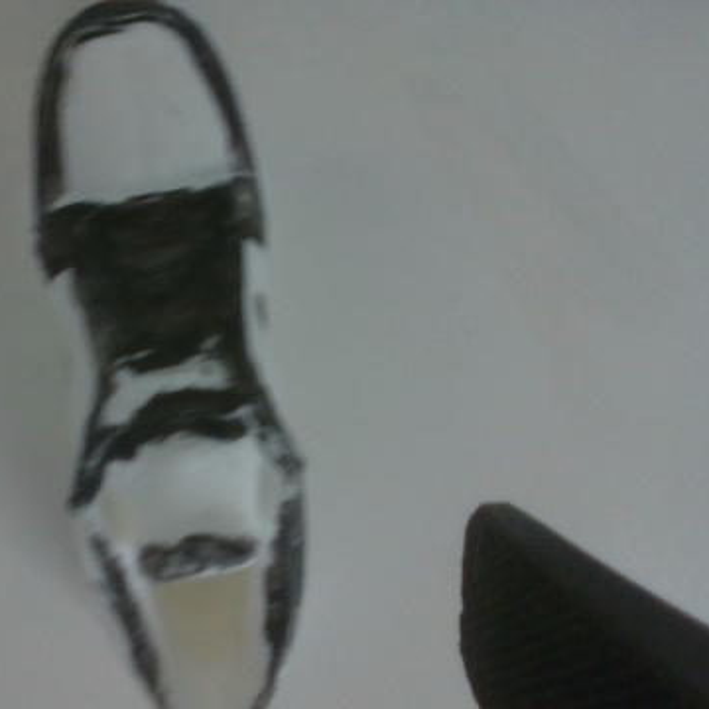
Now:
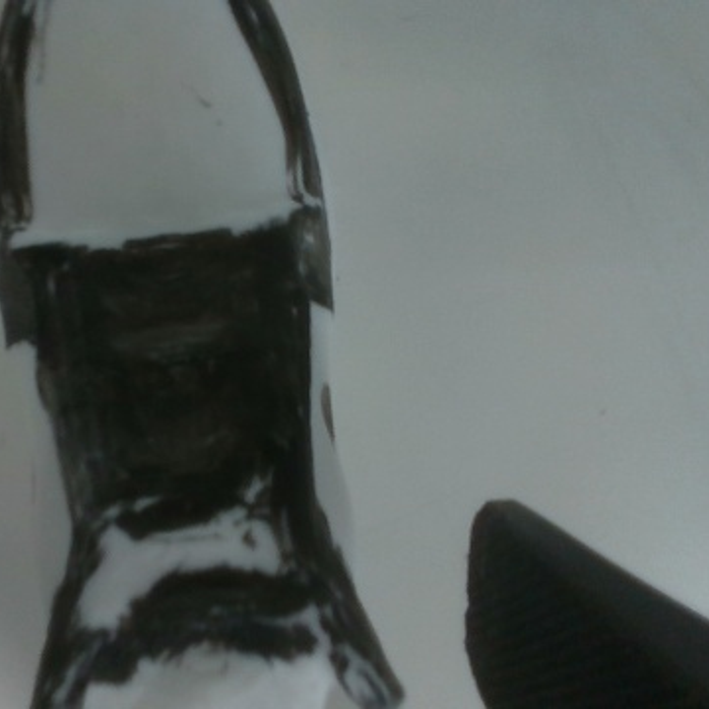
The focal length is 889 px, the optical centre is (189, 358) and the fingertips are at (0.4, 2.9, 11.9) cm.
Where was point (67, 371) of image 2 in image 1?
[93, 277]
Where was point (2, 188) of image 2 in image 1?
[44, 175]
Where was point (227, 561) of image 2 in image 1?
[193, 384]
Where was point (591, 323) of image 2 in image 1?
[455, 266]
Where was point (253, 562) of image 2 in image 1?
[209, 383]
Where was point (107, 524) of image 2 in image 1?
[117, 368]
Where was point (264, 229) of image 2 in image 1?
[213, 187]
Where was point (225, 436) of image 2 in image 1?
[191, 314]
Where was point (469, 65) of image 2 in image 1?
[358, 91]
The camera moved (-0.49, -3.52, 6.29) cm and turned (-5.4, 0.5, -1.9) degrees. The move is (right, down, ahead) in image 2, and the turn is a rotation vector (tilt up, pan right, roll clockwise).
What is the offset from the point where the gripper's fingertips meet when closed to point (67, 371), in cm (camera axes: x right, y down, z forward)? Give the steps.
Same point in image 1: (93, 277)
Lens distortion: small
Without the rotation = (93, 277) rotated by (5.4, -0.5, 1.9) degrees = (88, 188)
Disparity in y = 188 - 371 = -183 px
Pixels from centre = 188 - 358 = -170 px
Depth = (focal length * move down - pixels from centre * move ahead) / disparity = (889 * (-3.52) - (-170) * 6.29) / (-183) = (-3129.28 - (-1069.3)) / (-183) = -2059.98 / (-183) = 11.3 cm
Right of the camera = (x - centre x) * depth / focal length = (67 - 189) * 11.3 / 889 = -1.6 cm
Down from the camera = (y - centre y) * depth / focal length = (371 - 358) * 11.3 / 889 = 0.2 cm
From the fingertips = (right, down, depth) - fingertips = (-1.6, 0.2, 11.3) - (0.4, 2.9, 11.9) = (-2.0, -2.7, -0.6) cm
Between the fingers? no
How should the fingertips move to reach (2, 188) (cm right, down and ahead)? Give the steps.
Same point in image 1: (44, 175)
Lens distortion: small
Without the rotation = (44, 175) rotated by (5.4, -0.5, 1.9) degrees = (40, 80)
Disparity in y = 80 - 188 = -108 px
Pixels from centre = 80 - 358 = -278 px
Depth = (focal length * move down - pixels from centre * move ahead) / disparity = (889 * (-3.52) - (-278) * 6.29) / (-108) = (-3129.28 - (-1748.62)) / (-108) = -1380.66 / (-108) = 12.8 cm
Right of the camera = (x - centre x) * depth / focal length = (2 - 189) * 12.8 / 889 = -2.7 cm
Down from the camera = (y - centre y) * depth / focal length = (188 - 358) * 12.8 / 889 = -2.4 cm
From the fingertips = (right, down, depth) - fingertips = (-2.7, -2.4, 12.8) - (0.4, 2.9, 11.9) = (-3.1, -5.3, 0.9) cm
Between the fingers? no
